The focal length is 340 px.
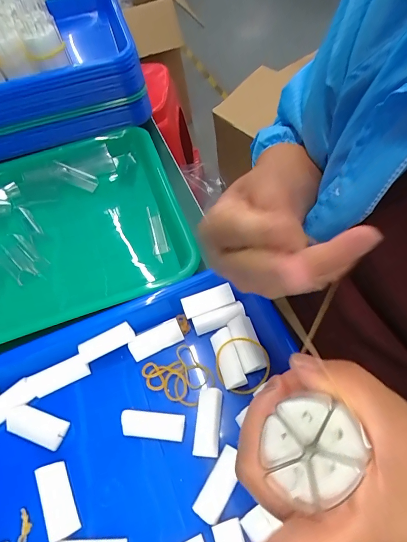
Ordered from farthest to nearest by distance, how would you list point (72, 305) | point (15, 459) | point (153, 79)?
point (153, 79) → point (72, 305) → point (15, 459)

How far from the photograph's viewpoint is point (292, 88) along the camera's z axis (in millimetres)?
344

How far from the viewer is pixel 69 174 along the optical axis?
416mm

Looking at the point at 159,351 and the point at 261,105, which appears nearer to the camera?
the point at 159,351

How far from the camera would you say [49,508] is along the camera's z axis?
9.22 inches

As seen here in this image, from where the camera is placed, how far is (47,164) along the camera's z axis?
421 millimetres

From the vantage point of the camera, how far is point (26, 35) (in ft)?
1.182

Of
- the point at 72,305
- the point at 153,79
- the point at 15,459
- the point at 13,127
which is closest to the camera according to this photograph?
the point at 15,459

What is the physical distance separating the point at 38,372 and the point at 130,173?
10.66 inches

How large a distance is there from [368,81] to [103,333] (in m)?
0.276

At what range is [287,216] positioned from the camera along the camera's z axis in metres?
0.188

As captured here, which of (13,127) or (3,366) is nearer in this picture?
(3,366)

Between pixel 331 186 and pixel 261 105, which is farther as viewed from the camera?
pixel 261 105

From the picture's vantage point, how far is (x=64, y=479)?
247mm

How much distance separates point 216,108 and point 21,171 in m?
0.556

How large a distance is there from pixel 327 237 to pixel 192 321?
13.3cm

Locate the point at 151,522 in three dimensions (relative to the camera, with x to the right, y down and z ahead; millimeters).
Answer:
(-35, 169, 233)

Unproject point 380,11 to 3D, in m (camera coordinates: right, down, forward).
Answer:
(0.111, -0.163, 0.214)

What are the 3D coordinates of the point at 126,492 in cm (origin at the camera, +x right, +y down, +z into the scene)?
(-5.4, 15.6, 24.4)

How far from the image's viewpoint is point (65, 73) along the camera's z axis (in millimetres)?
367

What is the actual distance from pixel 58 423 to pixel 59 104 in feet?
1.098

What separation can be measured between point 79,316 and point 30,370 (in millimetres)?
56

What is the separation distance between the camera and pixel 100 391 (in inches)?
11.14
